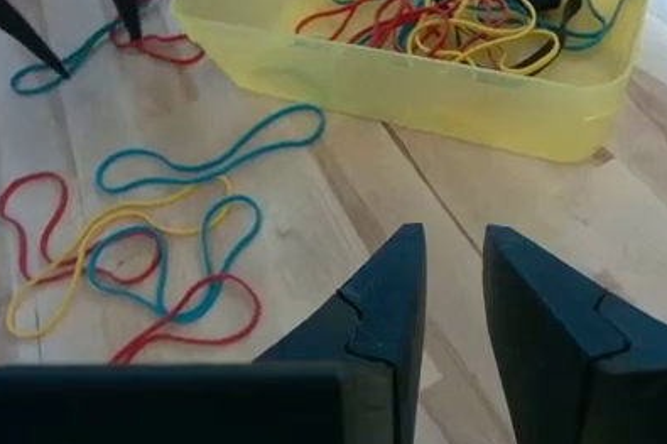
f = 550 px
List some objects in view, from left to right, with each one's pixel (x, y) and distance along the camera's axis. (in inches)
1. yellow rubber band: [120, 211], 12.4 in
2. red rubber band: [144, 340], 10.5 in
3. blue rubber band: [159, 308], 10.8 in
4. blue rubber band: [196, 174], 12.7 in

